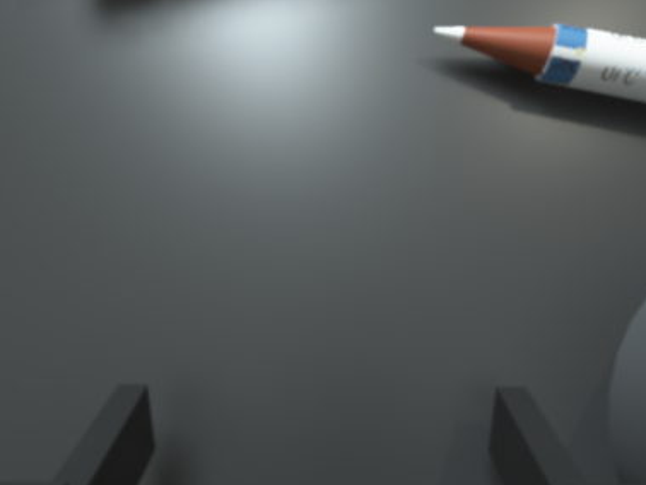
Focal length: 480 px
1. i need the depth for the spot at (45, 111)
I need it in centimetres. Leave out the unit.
14.7
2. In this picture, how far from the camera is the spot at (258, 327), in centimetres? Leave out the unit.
12.9
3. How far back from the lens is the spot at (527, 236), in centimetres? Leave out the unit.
12.9
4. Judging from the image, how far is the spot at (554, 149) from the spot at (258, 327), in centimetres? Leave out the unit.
9.6
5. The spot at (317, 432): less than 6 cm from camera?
no
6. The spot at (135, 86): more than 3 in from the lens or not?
yes
